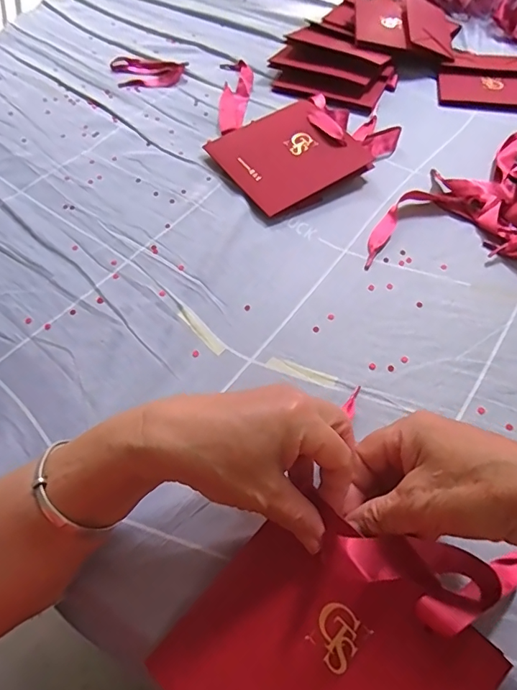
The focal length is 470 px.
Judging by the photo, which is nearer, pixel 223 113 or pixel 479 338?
pixel 479 338

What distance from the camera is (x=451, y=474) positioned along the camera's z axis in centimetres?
23.3

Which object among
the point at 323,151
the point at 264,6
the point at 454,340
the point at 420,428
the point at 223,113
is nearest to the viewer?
the point at 420,428

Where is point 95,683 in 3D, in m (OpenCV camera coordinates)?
(-0.322, 0.673, 0.935)

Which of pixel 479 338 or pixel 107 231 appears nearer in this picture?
pixel 479 338

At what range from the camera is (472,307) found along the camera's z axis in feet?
1.384

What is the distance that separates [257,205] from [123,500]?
1.111 feet

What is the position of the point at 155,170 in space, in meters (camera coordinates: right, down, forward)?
(-0.119, -0.202, 0.545)

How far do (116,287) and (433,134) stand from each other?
1.445 feet

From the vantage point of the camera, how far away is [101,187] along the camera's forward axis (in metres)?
0.525

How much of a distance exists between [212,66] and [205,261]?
40.4 centimetres

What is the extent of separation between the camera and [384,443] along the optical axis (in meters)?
0.274

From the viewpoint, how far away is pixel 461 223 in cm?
49.0

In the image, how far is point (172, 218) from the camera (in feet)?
1.617

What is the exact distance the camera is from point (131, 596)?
297mm

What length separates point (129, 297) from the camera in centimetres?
42.6

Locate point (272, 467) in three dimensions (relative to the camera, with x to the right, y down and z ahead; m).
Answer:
(0.008, 0.064, 0.245)

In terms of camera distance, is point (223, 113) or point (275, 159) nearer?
point (275, 159)

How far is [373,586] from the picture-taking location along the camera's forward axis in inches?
10.03

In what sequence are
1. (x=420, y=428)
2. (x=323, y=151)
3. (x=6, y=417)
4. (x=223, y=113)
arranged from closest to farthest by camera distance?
(x=420, y=428)
(x=6, y=417)
(x=323, y=151)
(x=223, y=113)

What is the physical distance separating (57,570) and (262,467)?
13.4 centimetres

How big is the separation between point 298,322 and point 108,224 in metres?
0.227

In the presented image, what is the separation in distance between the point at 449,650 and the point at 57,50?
866 millimetres
